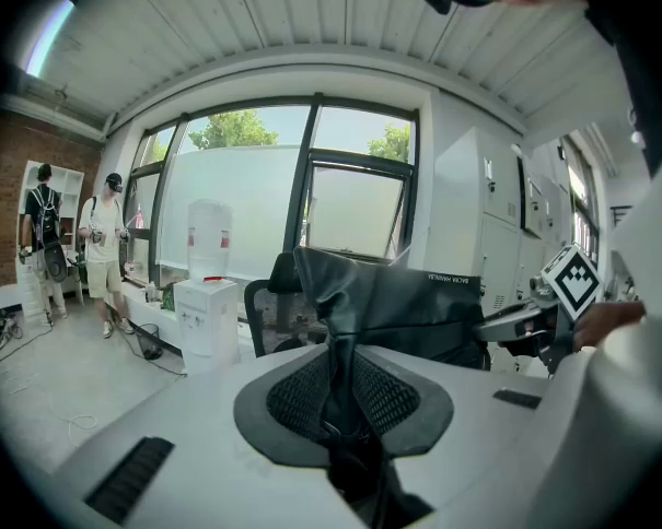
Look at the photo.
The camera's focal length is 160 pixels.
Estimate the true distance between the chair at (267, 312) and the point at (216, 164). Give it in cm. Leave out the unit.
155.7
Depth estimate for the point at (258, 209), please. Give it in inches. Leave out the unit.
49.6
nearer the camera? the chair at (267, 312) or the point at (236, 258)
chair at (267, 312)
